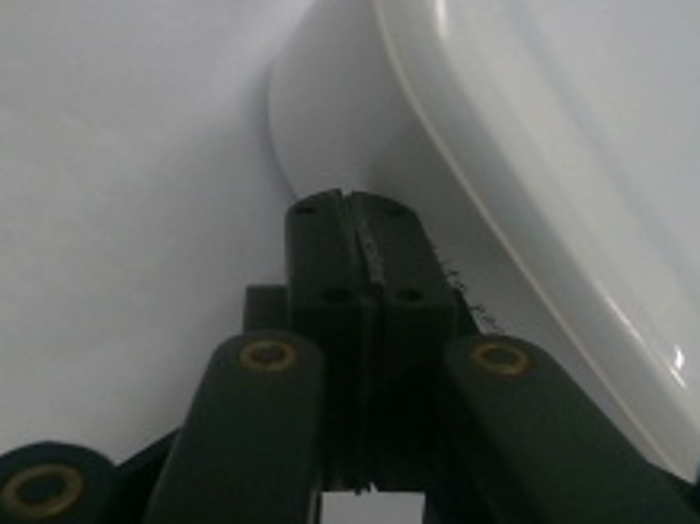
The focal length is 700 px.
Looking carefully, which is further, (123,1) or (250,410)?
(123,1)

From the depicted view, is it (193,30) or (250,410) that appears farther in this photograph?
(193,30)

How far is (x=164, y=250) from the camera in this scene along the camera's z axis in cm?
11.9

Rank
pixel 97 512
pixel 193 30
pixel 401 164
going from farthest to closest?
pixel 193 30, pixel 401 164, pixel 97 512

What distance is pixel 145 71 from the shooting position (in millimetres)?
121

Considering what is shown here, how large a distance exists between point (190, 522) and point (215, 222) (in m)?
0.076

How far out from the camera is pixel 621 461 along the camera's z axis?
0.063 m

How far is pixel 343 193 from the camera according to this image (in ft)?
0.382

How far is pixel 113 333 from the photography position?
0.370 ft

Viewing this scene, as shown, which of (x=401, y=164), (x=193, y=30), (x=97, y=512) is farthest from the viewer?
(x=193, y=30)

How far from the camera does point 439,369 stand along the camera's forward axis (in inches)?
3.14

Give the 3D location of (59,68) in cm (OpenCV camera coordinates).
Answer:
(-5.0, -3.3, 11.5)

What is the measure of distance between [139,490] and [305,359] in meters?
0.022

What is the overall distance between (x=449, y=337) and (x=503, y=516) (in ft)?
0.082

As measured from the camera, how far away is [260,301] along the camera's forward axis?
9.4cm

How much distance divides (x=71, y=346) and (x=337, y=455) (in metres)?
0.050

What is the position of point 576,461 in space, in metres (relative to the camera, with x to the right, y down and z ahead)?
(0.020, 0.018, 0.063)

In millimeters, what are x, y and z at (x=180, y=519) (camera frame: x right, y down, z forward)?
(-14, 21, 54)

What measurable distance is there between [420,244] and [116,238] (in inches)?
2.05

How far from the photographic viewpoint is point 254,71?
0.131 m

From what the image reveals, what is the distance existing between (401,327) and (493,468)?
22 millimetres

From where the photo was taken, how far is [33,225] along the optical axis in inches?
4.31
